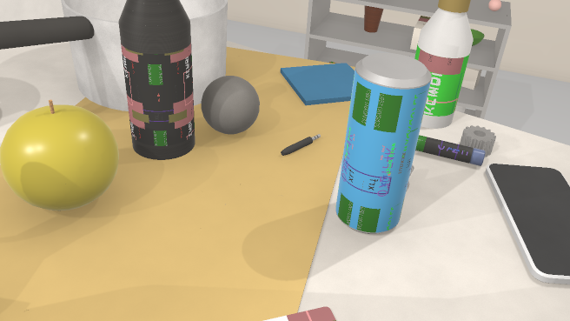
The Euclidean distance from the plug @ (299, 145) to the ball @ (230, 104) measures 3.0 in.
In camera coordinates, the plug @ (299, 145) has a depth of 20.5 in.
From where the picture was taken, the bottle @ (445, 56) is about 21.0 in away.
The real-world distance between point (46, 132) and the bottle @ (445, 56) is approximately 14.5 in.
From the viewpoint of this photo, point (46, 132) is 15.2 in away.
